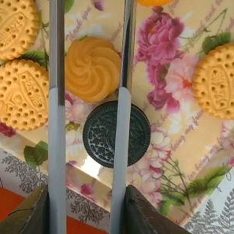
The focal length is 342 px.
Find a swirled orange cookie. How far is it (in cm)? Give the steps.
Position in the image: (92, 69)
Opposite edges: (92, 36), (92, 102)
Span in the image = 102 - 36 = 66 px
Physical span ~ 4.2 cm
Distance from the camera = focal length * physical span / span in the image = 342 * 4.2 / 66 = 21.8 cm
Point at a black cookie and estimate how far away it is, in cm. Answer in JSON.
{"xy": [99, 135], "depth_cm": 23.1}
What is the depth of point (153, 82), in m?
0.229
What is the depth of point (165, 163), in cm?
24.6
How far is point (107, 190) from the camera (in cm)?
25.3
